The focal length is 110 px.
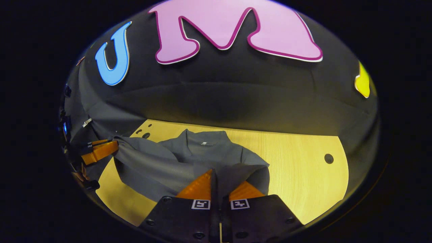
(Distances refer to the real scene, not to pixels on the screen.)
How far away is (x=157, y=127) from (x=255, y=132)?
50.5 cm

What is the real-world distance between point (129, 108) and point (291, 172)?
84.0 cm

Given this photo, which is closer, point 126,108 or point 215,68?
point 215,68

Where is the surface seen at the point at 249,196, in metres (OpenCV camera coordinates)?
(0.027, 0.069, 0.069)

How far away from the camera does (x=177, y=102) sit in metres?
0.340

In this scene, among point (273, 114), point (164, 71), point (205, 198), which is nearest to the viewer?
point (205, 198)

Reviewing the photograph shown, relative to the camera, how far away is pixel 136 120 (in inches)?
24.06

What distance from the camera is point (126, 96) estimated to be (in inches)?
14.38

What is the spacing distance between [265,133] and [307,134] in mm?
197

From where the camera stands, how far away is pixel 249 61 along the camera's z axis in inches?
6.63

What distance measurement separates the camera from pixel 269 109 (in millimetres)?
274

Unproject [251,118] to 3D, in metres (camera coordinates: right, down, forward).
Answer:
(0.110, -0.020, 0.333)

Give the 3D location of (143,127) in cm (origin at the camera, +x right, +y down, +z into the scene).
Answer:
(-45.8, 2.5, 56.6)

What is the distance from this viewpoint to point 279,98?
0.753 ft

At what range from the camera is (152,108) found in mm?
431

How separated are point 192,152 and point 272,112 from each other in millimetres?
305

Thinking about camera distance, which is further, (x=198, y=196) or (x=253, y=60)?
(x=253, y=60)

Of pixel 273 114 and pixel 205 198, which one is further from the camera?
pixel 273 114

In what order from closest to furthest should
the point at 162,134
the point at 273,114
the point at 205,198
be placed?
the point at 205,198
the point at 273,114
the point at 162,134

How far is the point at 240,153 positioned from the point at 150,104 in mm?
420

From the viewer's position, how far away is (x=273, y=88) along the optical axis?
210mm

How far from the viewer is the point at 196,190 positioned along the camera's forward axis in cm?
8.2

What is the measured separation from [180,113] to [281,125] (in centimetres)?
37.6
